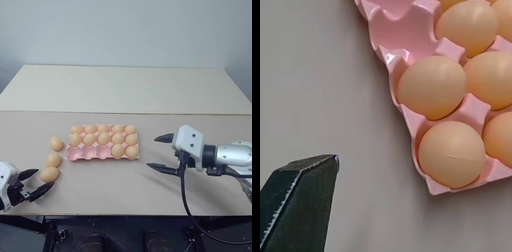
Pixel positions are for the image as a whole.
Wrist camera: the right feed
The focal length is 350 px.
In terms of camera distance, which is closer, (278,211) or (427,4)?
(278,211)

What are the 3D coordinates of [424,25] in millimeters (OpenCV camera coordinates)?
(28, -73, 253)

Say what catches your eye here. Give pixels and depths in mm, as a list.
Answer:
- carton (383,25): 247 mm

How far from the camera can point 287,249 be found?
66 millimetres

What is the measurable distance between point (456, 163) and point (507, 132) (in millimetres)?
44

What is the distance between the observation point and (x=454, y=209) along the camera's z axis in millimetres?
205

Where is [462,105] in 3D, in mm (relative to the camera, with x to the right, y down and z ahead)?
(47, -13, 212)

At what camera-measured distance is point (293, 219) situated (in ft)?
0.227

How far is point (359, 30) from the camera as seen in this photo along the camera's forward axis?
278 millimetres

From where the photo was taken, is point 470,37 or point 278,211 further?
point 470,37

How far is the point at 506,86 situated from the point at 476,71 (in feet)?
0.071

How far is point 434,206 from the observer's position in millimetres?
204

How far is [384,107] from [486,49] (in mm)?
84

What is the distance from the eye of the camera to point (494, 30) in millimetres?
241

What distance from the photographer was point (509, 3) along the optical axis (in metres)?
0.258

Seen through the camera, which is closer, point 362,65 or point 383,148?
point 383,148

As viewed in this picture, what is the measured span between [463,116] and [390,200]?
6.6 cm

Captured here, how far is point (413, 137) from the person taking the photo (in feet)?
0.652
